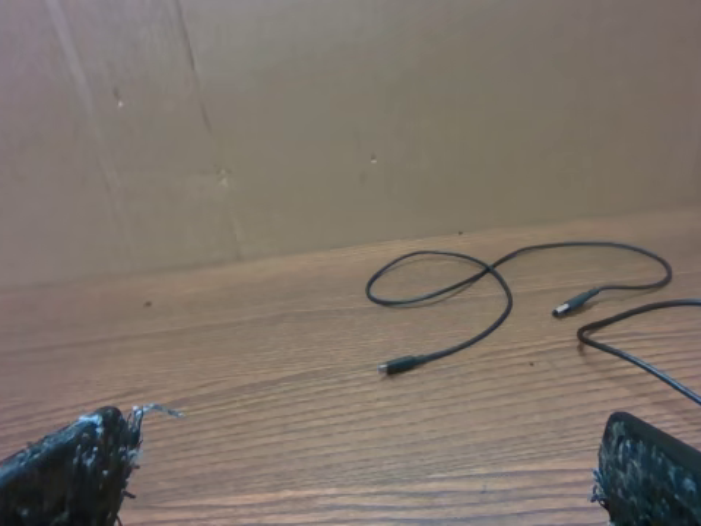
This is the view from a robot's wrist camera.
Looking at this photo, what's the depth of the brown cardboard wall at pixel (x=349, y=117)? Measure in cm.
~57.4 centimetres.

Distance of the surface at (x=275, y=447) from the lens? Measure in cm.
~34.2 centimetres.

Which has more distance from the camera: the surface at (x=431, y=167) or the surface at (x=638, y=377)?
The surface at (x=431, y=167).

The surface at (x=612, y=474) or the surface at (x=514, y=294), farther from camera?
The surface at (x=514, y=294).

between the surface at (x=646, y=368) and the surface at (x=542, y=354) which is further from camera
The surface at (x=542, y=354).

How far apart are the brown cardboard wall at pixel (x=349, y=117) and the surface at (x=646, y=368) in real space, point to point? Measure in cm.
~41.2 centimetres.

